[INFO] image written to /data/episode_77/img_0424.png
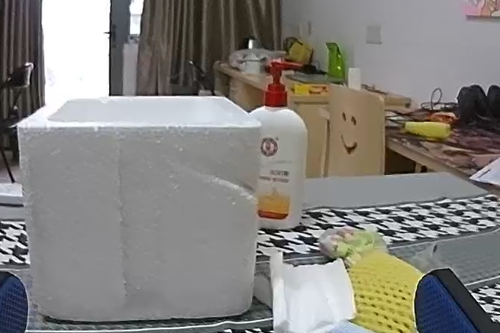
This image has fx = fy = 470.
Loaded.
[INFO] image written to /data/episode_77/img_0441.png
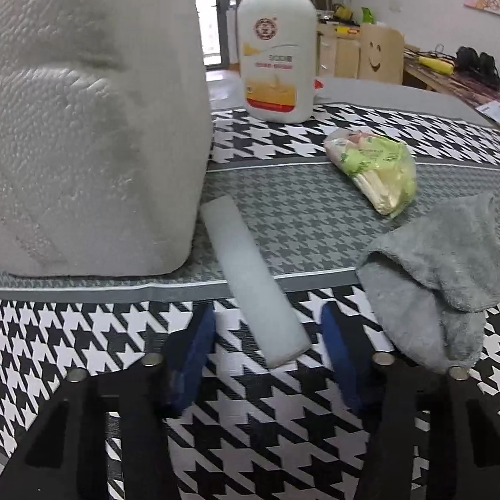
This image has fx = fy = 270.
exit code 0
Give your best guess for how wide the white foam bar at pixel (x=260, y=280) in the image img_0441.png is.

2.2 cm

